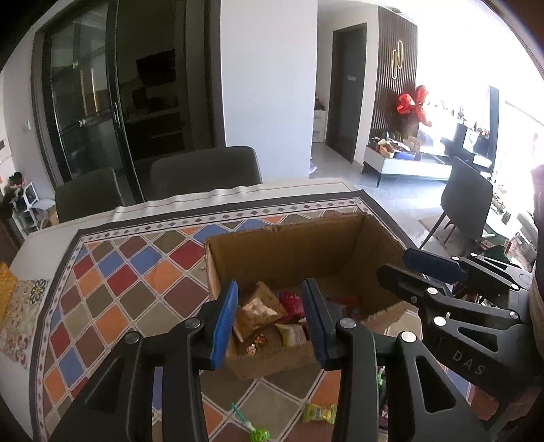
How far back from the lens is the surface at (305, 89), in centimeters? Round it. About 110 centimeters from the camera.
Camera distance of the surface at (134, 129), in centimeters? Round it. The surface at (134, 129) sits about 243 centimeters away.
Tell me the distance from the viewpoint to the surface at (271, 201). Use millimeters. Looks like 580 millimeters.
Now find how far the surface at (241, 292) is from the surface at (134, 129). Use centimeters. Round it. I'd say 336 centimeters.
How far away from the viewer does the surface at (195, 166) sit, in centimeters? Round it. Around 62 centimeters.
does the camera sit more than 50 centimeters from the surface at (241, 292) No
